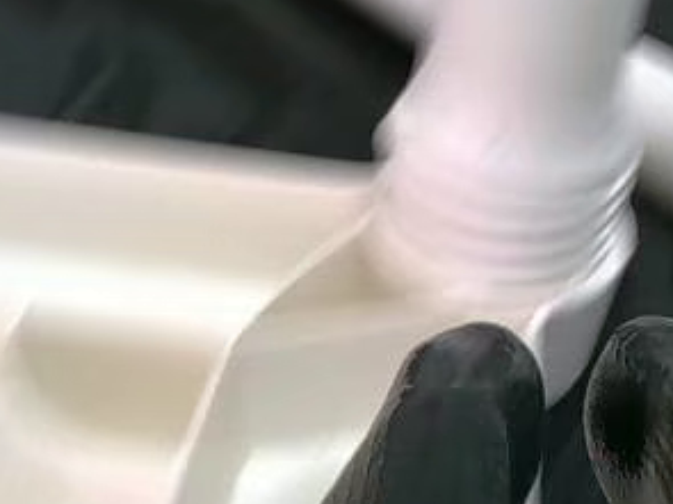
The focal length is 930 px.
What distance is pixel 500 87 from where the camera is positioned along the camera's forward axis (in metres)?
0.177

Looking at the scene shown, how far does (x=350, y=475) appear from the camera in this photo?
78 mm

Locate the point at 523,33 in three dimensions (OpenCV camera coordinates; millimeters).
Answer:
(35, -40, 170)

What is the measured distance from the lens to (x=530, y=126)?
179 millimetres

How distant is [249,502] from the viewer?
180 mm

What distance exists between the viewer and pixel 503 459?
71 mm

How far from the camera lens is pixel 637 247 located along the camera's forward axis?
0.233m

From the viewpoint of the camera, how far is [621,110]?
0.183 m

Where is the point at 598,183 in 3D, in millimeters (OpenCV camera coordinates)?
(53, -14, 183)

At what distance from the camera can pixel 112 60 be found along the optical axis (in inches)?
12.47

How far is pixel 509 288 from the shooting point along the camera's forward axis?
188 mm

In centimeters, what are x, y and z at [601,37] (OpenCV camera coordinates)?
(4.9, -4.0, 17.0)
